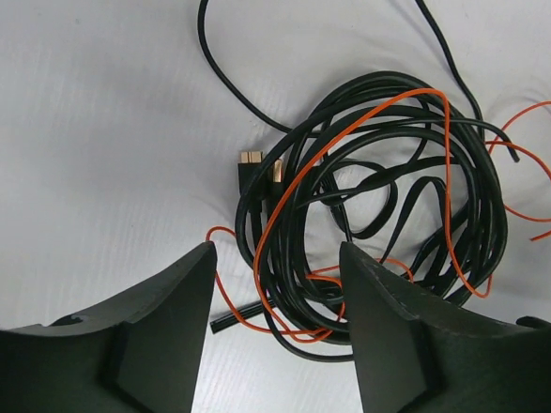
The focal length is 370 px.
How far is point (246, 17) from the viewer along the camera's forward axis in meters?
0.186

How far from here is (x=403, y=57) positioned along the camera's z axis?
0.207m

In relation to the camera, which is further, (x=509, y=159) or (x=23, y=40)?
(x=509, y=159)

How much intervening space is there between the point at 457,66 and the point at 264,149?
0.126m

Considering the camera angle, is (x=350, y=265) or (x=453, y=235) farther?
(x=453, y=235)

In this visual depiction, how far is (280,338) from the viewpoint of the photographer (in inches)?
8.51

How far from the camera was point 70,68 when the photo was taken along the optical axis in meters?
0.175

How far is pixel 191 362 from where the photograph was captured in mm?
113

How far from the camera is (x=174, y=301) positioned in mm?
95

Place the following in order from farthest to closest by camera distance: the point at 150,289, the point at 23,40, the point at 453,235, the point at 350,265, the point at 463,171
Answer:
the point at 453,235 → the point at 463,171 → the point at 23,40 → the point at 350,265 → the point at 150,289

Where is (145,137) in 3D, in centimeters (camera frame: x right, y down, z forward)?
(-6.6, -3.5, 19.0)

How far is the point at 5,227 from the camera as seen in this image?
0.612ft

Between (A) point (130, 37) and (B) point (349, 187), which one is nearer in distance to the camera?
(A) point (130, 37)

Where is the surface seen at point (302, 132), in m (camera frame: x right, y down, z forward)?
(0.014, -0.037, 0.187)

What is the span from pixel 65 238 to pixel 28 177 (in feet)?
0.115

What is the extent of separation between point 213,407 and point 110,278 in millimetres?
110

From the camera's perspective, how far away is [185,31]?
0.181 meters

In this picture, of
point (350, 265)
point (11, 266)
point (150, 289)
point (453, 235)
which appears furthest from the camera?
point (453, 235)

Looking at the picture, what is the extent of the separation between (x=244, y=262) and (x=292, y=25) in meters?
0.132

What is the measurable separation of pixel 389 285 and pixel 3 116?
0.188 metres

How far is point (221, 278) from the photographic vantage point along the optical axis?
0.217 metres

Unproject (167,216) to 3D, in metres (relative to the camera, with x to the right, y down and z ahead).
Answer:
(-0.059, 0.005, 0.202)

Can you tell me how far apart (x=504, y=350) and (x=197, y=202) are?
0.575 ft
